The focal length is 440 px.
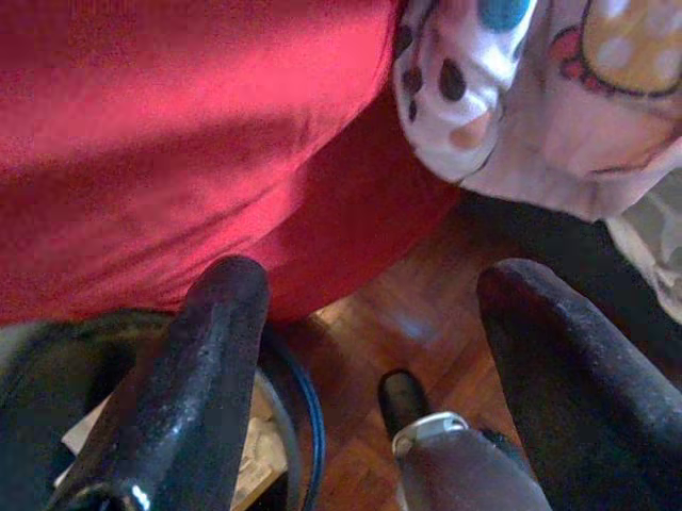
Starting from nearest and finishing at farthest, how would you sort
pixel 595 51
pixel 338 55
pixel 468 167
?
pixel 338 55
pixel 595 51
pixel 468 167

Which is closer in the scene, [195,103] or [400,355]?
[195,103]

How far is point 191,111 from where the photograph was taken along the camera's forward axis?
0.468 feet

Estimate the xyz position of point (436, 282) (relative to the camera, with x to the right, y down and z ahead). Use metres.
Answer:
(0.144, 0.040, 0.635)

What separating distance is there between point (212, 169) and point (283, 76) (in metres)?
0.045

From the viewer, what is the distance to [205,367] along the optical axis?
0.063 meters

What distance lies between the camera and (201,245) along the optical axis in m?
0.214

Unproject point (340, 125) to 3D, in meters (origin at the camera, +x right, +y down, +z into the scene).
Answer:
(0.001, -0.064, 0.211)

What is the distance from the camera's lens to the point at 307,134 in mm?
193

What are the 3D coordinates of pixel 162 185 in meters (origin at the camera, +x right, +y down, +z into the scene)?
(-0.065, -0.026, 0.157)

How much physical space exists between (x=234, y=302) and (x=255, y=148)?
0.113 meters

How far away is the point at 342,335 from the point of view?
635mm

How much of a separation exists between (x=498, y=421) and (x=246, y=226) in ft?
1.717

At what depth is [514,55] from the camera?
207 millimetres

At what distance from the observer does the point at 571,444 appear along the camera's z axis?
2.65 inches

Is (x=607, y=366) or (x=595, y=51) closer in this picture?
(x=607, y=366)

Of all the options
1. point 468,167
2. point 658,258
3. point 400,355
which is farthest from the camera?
point 400,355

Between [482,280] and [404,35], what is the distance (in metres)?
0.178

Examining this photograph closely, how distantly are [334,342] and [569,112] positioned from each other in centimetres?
47.5

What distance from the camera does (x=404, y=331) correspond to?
2.071ft

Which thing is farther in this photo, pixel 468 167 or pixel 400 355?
pixel 400 355

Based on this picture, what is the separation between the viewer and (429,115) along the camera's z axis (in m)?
0.233

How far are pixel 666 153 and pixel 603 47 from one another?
6.0 cm
